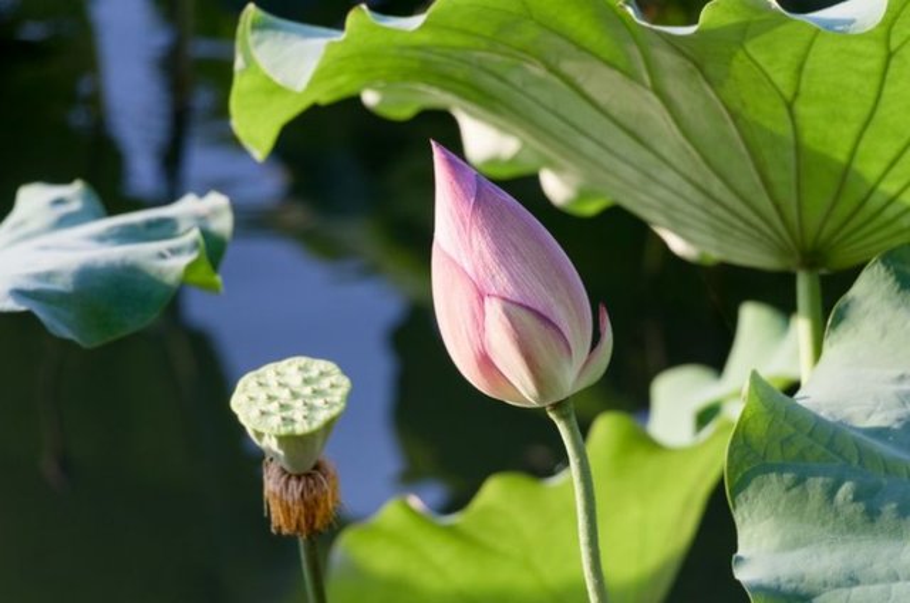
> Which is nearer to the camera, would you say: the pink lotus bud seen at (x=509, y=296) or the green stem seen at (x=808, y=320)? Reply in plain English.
Between the pink lotus bud seen at (x=509, y=296) and the green stem seen at (x=808, y=320), the one more in the foreground is the pink lotus bud.
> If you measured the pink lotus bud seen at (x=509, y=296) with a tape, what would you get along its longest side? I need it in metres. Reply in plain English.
The estimated length of the pink lotus bud seen at (x=509, y=296) is 0.114 metres.
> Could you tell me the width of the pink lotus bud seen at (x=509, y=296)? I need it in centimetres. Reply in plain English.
In reality, the pink lotus bud seen at (x=509, y=296) is 5.8 centimetres wide.
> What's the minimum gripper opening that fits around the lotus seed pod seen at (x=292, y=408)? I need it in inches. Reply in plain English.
The physical width of the lotus seed pod seen at (x=292, y=408) comes out to 1.8 inches.
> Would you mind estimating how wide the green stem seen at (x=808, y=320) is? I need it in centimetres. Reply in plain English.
The real width of the green stem seen at (x=808, y=320) is roughly 1.2 centimetres.
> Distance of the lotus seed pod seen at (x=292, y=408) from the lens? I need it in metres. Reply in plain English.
Looking through the camera, the lotus seed pod seen at (x=292, y=408) is about 1.002 metres away.
